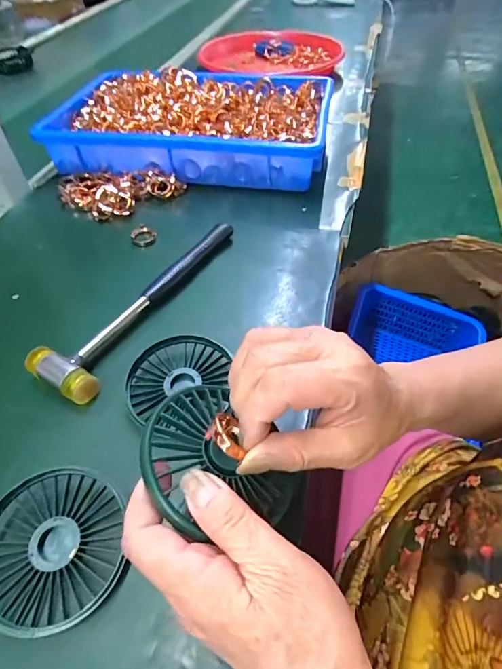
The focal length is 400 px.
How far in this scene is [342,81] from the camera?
741 millimetres

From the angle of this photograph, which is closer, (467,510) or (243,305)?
(467,510)

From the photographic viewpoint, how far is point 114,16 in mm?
1242

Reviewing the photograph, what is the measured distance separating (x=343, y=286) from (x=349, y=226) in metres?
0.43

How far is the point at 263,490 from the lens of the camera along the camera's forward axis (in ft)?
0.71

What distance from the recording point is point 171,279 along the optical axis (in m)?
0.38

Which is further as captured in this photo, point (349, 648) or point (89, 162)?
point (89, 162)

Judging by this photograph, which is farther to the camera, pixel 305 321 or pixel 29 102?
pixel 29 102

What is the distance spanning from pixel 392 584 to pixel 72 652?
0.20 m

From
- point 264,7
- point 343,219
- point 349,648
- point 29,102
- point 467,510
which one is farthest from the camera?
point 264,7

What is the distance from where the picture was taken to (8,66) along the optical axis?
2.780 feet

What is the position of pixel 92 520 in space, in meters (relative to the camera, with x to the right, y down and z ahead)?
(-0.099, 0.116, 0.252)

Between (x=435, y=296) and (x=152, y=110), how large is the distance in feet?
2.66

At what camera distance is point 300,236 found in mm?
442

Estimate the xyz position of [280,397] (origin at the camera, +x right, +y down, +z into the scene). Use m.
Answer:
(0.014, 0.029, 0.189)

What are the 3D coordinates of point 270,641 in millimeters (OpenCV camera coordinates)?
(7, 116, 152)

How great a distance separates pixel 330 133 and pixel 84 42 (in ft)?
3.66

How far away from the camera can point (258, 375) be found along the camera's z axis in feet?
0.67

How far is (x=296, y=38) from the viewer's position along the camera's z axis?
825 millimetres

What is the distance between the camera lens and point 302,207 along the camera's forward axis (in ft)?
1.58

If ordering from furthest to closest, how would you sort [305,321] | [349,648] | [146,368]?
[305,321] > [146,368] > [349,648]

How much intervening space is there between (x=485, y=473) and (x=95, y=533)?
0.23 metres

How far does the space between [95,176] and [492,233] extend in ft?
6.33
